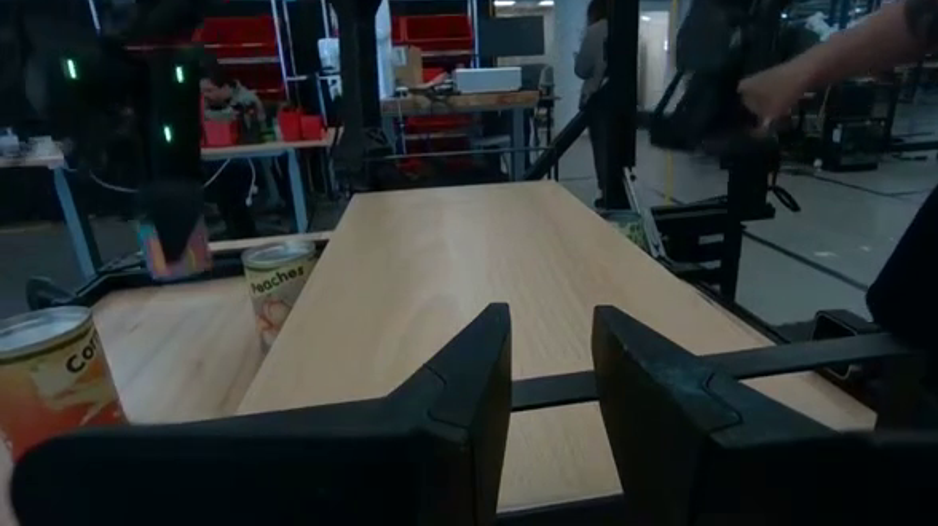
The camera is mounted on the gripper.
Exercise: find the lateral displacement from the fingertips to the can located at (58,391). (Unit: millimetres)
Left 326 millimetres

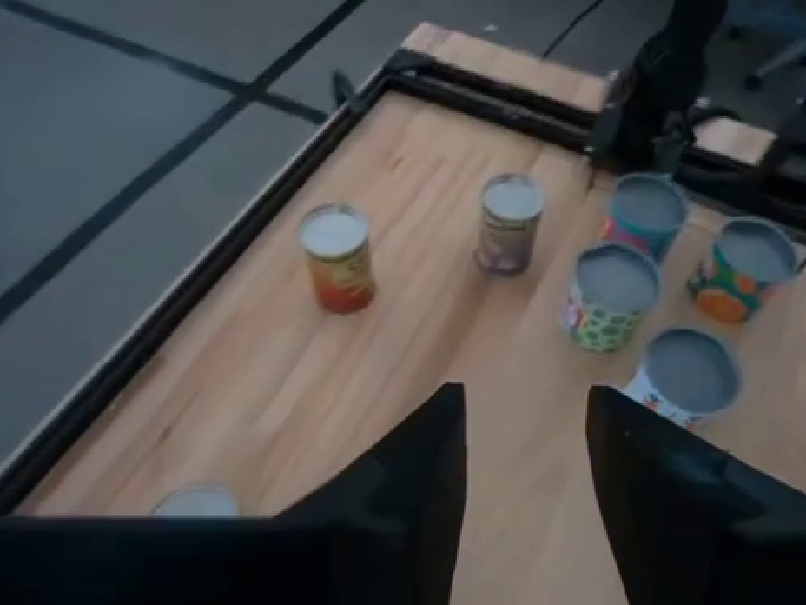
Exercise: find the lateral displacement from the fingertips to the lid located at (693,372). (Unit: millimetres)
Right 130 millimetres

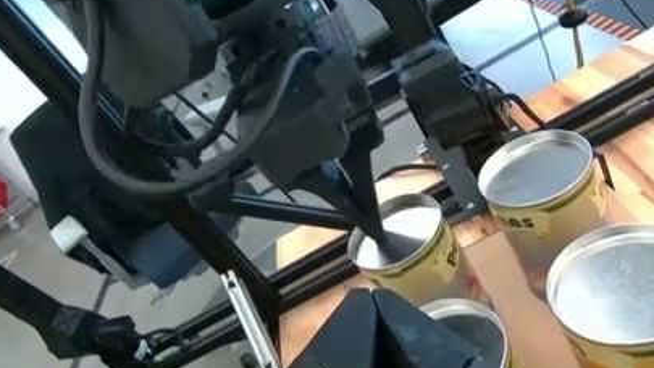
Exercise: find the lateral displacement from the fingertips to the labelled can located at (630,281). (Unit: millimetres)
Right 126 millimetres

